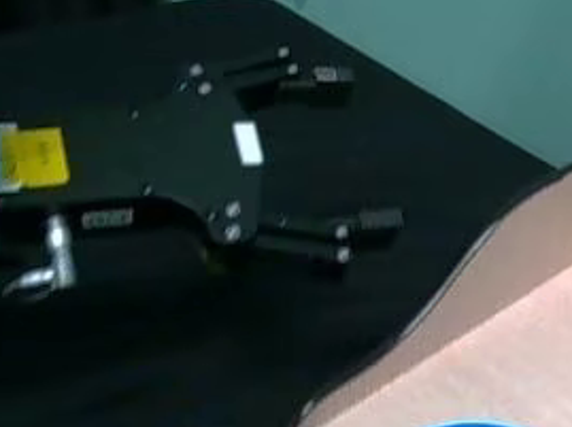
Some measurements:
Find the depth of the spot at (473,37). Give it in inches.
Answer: 24.5 in
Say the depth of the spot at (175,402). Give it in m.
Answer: 0.410 m
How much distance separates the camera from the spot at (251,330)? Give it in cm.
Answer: 45.1 cm
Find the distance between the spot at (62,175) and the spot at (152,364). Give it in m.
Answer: 0.144 m
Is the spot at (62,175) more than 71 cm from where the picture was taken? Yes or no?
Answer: no
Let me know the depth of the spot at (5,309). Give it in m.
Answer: 0.469 m
